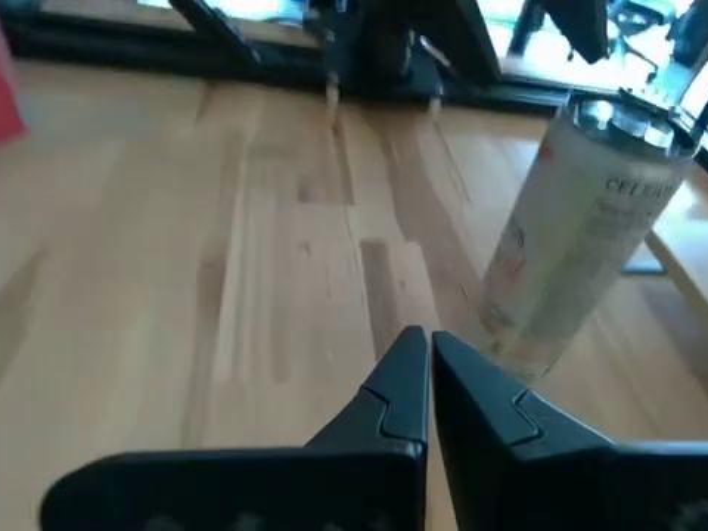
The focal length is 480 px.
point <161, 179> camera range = 36.6 cm
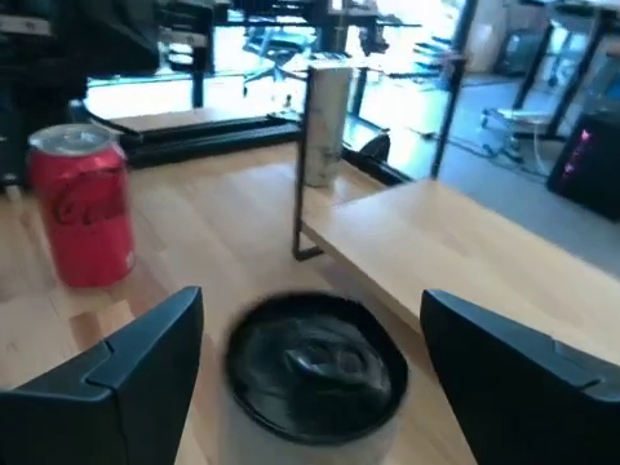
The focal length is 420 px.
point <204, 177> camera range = 52.6 cm
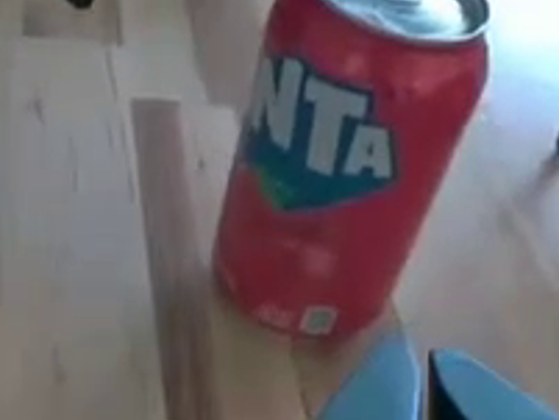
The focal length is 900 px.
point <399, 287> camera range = 34.2 cm
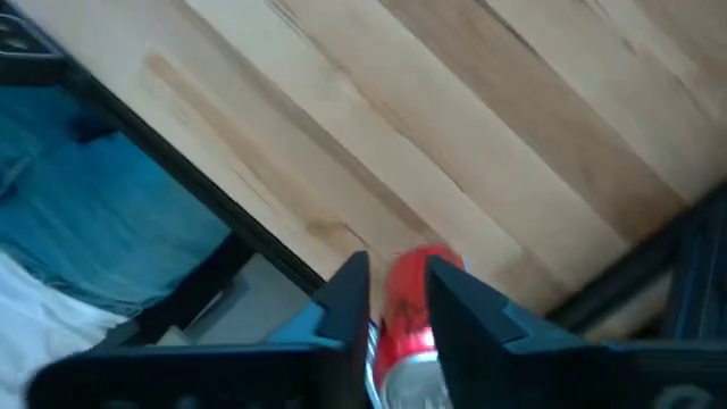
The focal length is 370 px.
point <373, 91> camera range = 26.2 cm
